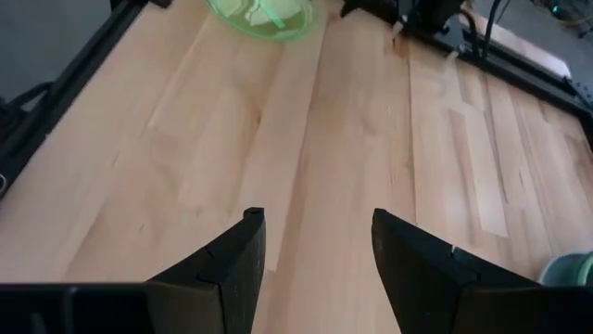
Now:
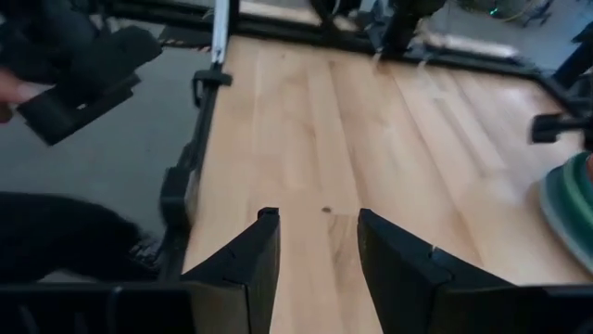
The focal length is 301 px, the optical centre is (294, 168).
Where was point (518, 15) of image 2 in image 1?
[582, 21]
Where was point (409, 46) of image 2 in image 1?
[446, 26]
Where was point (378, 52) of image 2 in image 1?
[402, 21]
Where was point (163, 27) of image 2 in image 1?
out of view
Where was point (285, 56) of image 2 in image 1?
out of view
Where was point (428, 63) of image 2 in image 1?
[461, 57]
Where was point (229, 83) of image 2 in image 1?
[165, 4]
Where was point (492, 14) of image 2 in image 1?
[554, 11]
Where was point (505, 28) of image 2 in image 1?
[563, 34]
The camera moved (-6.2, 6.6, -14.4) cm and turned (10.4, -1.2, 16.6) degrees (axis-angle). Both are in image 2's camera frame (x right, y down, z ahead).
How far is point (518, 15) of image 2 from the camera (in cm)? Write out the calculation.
Match in image 1: (582, 21)
Lens distortion: small
Without the rotation = (582, 21) rotated by (-10.4, 1.2, -16.6) degrees = (525, 12)
Shift in x = 525 - 518 = 7 px, too small to triangulate
Estimated depth ≈ 382.7 cm
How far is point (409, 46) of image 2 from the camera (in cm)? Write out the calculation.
Match in image 1: (446, 26)
Lens distortion: small
Without the rotation = (446, 26) rotated by (-10.4, 1.2, -16.6) degrees = (406, 52)
Shift in y = 52 - 46 = 6 px, too small to triangulate
Estimated depth ≈ 66.8 cm
